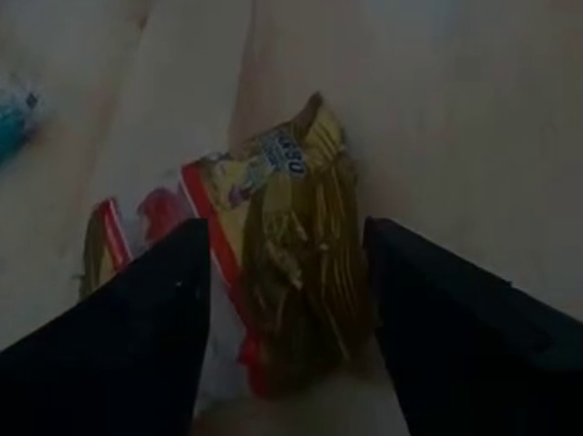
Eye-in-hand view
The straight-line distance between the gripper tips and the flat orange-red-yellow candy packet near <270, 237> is 0.9 cm.
